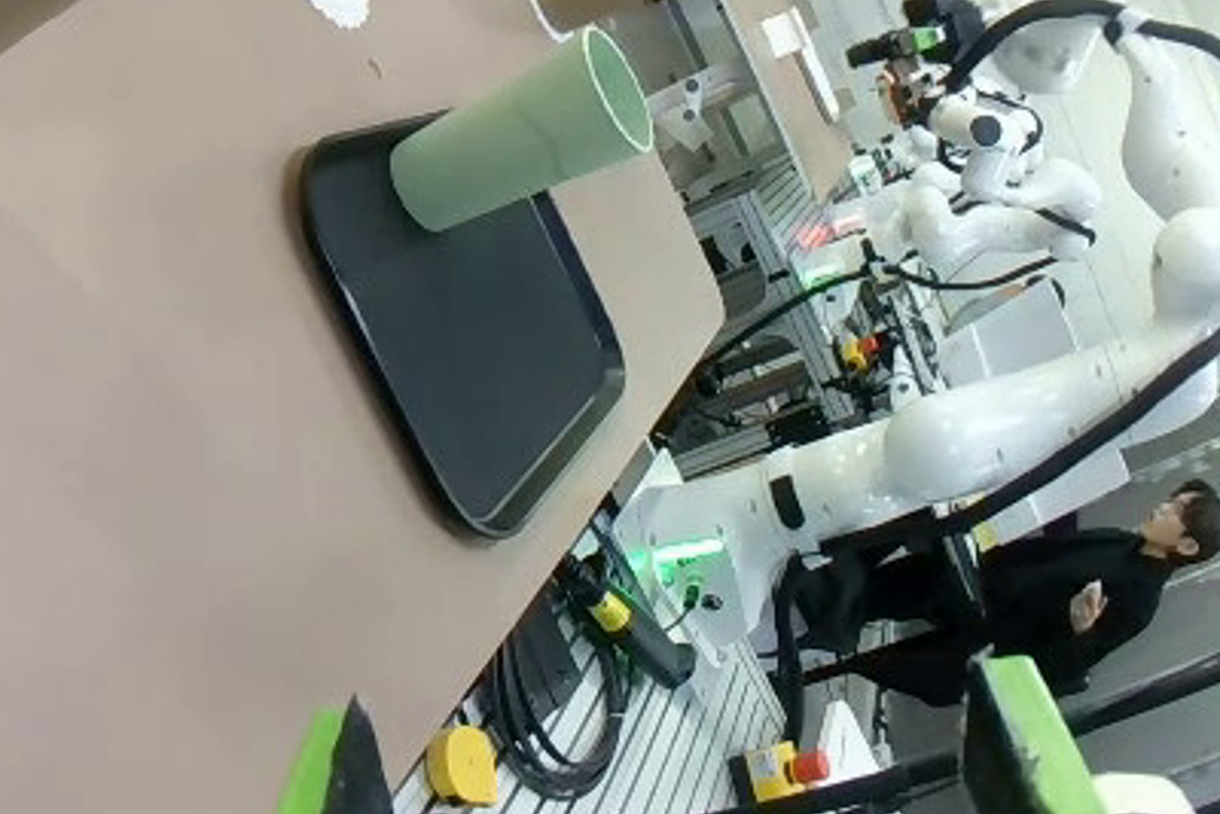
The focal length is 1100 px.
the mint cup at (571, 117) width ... 6.6 cm
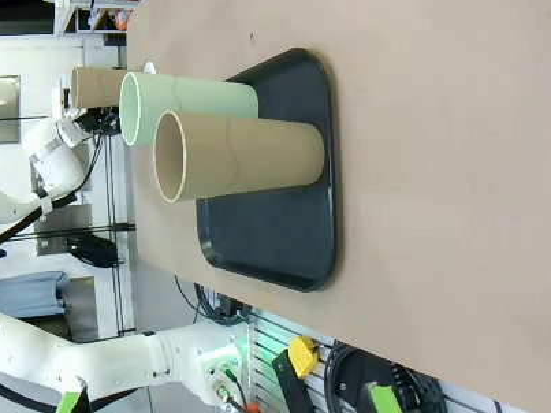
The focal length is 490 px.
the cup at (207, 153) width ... 7.0 cm
